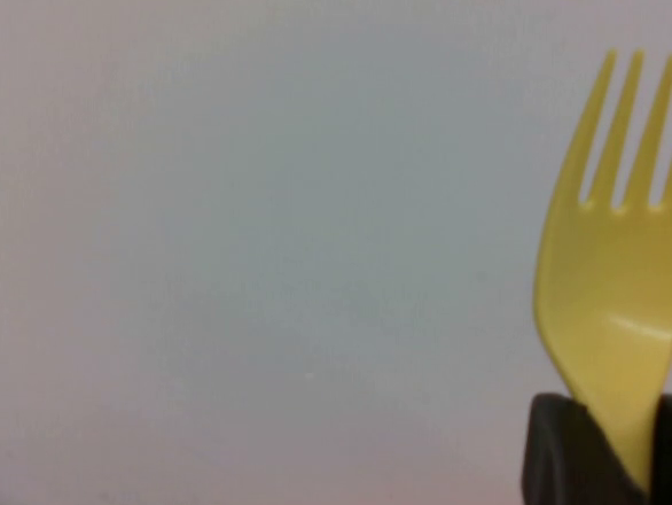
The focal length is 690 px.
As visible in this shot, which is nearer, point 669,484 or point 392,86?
point 669,484

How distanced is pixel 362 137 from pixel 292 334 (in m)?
0.113

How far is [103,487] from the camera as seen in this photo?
44.8 cm

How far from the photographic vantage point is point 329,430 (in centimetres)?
37.6

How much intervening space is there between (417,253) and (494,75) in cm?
9.0

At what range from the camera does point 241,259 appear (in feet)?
1.266

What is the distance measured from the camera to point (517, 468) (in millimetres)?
335

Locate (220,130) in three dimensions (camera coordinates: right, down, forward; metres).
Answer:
(-0.063, -0.066, 0.380)

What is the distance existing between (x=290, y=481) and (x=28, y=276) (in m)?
0.217

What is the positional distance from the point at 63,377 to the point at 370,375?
214mm

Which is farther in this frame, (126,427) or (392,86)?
(126,427)

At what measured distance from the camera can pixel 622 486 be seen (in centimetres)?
8.6

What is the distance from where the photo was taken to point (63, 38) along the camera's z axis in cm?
41.9

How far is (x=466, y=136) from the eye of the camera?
324 millimetres

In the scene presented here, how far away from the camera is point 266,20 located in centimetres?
36.0

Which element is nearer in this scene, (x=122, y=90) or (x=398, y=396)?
(x=398, y=396)

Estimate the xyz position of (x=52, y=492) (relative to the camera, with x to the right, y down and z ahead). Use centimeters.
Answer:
(-18.9, 16.1, 46.7)
